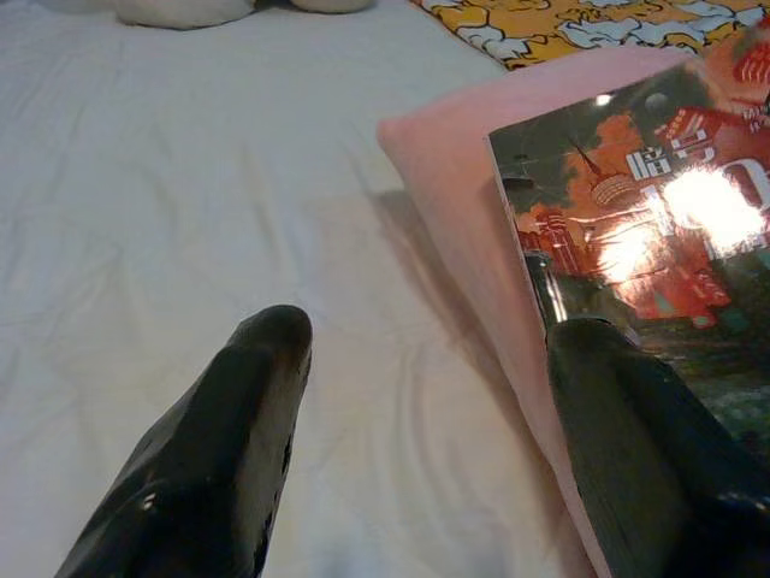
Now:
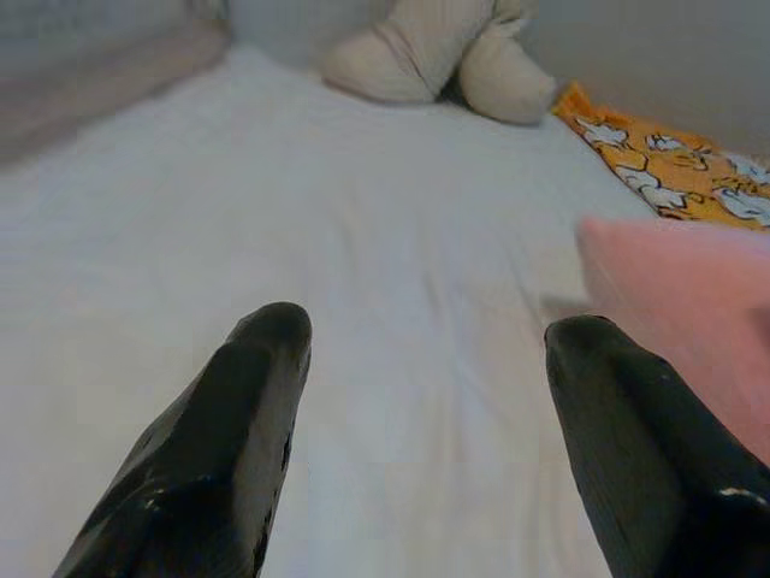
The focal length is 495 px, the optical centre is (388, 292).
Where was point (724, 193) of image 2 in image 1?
[568, 26]
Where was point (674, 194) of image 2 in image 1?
[517, 42]
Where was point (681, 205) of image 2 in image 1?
[525, 51]
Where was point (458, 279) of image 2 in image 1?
[296, 203]
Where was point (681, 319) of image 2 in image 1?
[490, 180]
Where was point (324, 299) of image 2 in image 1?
[144, 274]
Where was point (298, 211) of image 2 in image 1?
[105, 183]
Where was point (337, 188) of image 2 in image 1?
[149, 143]
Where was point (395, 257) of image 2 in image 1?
[223, 201]
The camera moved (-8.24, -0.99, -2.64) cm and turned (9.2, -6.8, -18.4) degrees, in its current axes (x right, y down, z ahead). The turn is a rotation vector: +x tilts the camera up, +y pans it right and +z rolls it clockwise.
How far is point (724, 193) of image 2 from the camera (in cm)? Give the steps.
Same point in image 1: (568, 26)
Lens distortion: small
With the camera's turn undone = (568, 26) rotated by (-9.2, 6.8, 18.4) degrees = (687, 185)
Parallax in x = 687 − 724 = -37 px
Pixels from centre = 687 − 388 = 299 px
Depth = (focal length × move right − pixels from centre × move ahead) ÷ parallax = (495 × (-8.24) − 299 × (-2.64)) ÷ (-37) = (-4078.8 − (-789.36)) ÷ (-37) = -3289.44 ÷ (-37) = 88.9 cm
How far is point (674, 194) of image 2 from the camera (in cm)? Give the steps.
Same point in image 1: (517, 42)
Lens distortion: small
With the camera's turn undone = (517, 42) rotated by (-9.2, 6.8, 18.4) degrees = (632, 185)
Parallax in x = 632 − 674 = -42 px
Pixels from centre = 632 − 388 = 244 px
Depth = (focal length × move right − pixels from centre × move ahead) ÷ parallax = (495 × (-8.24) − 244 × (-2.64)) ÷ (-42) = (-4078.8 − (-644.16)) ÷ (-42) = -3434.64 ÷ (-42) = 81.8 cm
